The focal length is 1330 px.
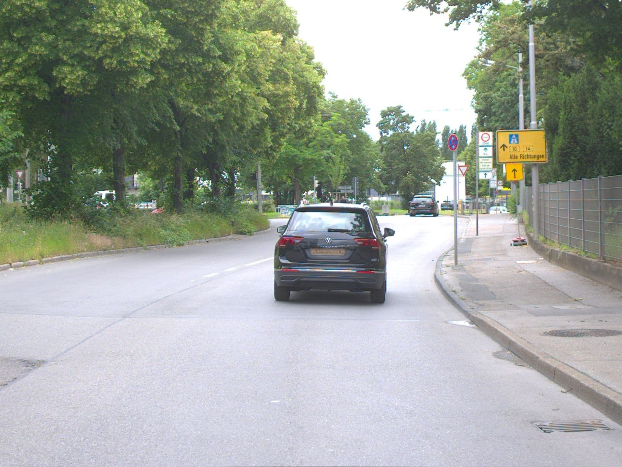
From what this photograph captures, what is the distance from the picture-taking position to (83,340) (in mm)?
15315

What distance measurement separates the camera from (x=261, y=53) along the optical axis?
48.4 metres

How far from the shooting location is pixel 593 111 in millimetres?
35786

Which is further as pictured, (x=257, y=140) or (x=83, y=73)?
(x=257, y=140)

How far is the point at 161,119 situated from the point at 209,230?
198 inches

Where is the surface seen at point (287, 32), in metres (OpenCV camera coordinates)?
(-1.09, -9.41, 62.77)

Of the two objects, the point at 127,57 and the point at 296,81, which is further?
the point at 296,81

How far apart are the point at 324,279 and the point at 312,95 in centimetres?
4614

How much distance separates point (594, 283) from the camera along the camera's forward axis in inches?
941

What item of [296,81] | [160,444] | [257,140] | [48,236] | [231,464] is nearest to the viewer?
[231,464]

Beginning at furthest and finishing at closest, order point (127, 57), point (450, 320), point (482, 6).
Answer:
point (127, 57)
point (482, 6)
point (450, 320)

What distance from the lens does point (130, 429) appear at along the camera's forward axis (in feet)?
30.2

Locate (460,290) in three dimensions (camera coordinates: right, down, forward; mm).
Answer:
(2644, 1008, 23497)

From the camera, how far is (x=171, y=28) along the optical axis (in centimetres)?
3893

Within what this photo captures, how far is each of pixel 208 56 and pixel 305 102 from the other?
21739 mm

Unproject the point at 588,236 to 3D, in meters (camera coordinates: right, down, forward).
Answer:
(5.86, 0.05, 28.14)

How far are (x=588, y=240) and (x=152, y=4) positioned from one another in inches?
674

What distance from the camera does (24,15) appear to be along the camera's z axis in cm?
3875

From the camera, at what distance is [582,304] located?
19638 mm

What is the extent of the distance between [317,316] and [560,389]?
7.64 m

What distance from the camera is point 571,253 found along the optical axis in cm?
2949

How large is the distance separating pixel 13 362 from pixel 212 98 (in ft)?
120

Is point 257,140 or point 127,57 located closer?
point 127,57
